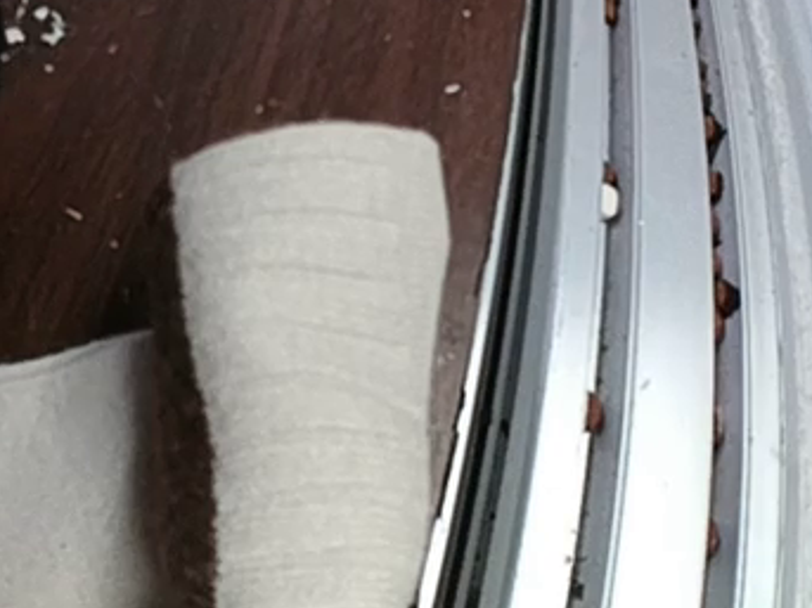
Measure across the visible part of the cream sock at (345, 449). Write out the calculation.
Physical size ≈ 2.6 cm
Edges: (202, 449), (432, 449)
Apparent size = 432 − 202 = 230 px
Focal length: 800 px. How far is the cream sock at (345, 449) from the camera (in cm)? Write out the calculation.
Distance from the camera = focal length × physical size ÷ apparent size = 800 × 2.6 ÷ 230 = 9.0 cm
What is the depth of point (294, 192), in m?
0.089
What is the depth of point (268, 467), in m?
0.079
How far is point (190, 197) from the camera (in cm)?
9.5
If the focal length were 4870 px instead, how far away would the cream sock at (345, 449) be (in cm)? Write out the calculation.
Distance from the camera = focal length × physical size ÷ apparent size = 4870 × 2.6 ÷ 230 = 55.1 cm
